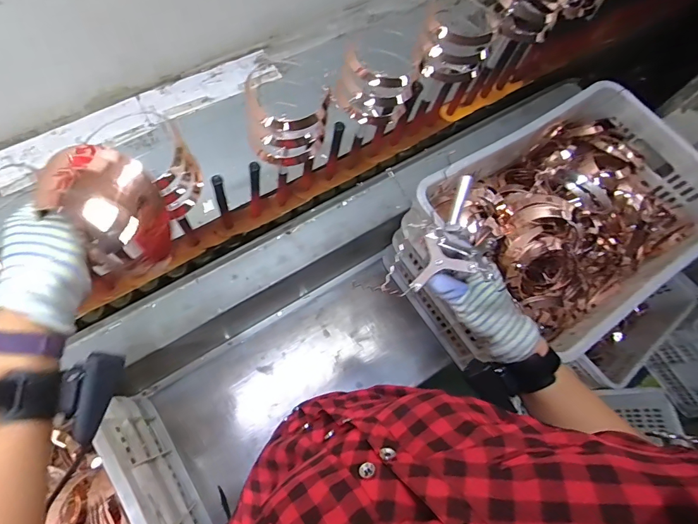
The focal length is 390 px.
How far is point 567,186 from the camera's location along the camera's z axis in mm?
785

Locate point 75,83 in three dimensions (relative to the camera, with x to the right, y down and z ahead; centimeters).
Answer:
(-50.5, -32.9, 68.2)

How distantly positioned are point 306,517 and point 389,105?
55.4cm

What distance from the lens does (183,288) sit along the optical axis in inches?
25.65

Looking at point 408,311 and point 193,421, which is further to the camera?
point 408,311

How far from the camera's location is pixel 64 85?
0.674m

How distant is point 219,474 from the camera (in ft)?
2.340

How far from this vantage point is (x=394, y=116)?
65.2cm

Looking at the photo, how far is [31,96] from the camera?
0.654m

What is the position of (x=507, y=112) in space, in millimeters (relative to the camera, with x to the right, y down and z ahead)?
(343, -326, 894)

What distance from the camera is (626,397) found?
1.322 metres

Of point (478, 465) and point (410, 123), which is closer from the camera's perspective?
point (478, 465)

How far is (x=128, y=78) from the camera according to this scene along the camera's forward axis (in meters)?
0.737

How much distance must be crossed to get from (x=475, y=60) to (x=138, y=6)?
1.967 feet

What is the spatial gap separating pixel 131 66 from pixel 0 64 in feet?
0.673

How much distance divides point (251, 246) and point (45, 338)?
1.414 ft

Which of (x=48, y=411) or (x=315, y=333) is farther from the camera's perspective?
(x=315, y=333)

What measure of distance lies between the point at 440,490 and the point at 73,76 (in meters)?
0.847

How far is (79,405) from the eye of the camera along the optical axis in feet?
0.984

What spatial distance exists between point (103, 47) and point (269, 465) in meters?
0.752

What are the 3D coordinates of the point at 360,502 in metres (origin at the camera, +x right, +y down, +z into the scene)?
(0.007, 0.168, 0.276)

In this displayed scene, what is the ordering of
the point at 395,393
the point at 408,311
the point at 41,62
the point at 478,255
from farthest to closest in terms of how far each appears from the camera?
the point at 408,311 > the point at 41,62 > the point at 395,393 > the point at 478,255

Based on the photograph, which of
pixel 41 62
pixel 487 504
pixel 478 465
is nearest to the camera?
pixel 487 504
